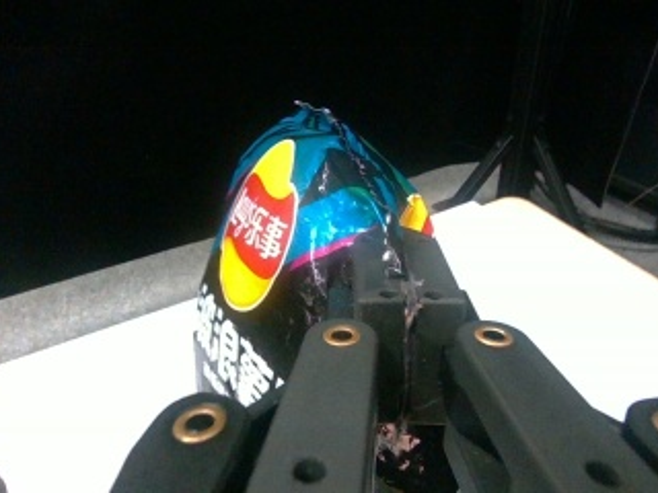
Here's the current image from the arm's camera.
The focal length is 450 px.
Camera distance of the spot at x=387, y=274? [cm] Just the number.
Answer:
9.0
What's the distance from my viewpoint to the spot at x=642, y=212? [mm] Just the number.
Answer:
1403
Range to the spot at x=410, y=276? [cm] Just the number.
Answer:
9.0
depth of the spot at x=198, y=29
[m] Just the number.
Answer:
1.005
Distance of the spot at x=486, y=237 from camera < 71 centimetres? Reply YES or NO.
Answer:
YES.
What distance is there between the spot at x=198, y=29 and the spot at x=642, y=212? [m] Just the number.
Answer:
1.419
